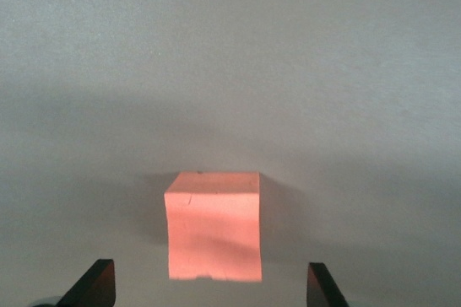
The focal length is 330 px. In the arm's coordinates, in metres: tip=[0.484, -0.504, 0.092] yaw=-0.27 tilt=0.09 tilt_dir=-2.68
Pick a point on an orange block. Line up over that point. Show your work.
Orange block: pixel (211, 207)
Where the gripper would land: (220, 244)
Error right in the image ≈ -0.005 m
Error up in the image ≈ 0.025 m
Image right, in the arm's axes = (cos(yaw), sin(yaw)) = (cos(-0.27), sin(-0.27)) = (0.964, -0.267)
Image up, in the arm's axes = (-sin(yaw), cos(yaw)) = (0.267, 0.964)
Move = error right × image right + error up × image up = -0.005 × (0.964, -0.267) + 0.025 × (0.267, 0.964) = (0.002, 0.025) m
Target = tip + move = (0.484, -0.504) + (0.002, 0.025) = (0.486, -0.479) m
Length of the move = √(0.002² + 0.025²) = 0.025 m
Already lined up (within 0.02 m)? 0.025 ≥ 0.02, so no
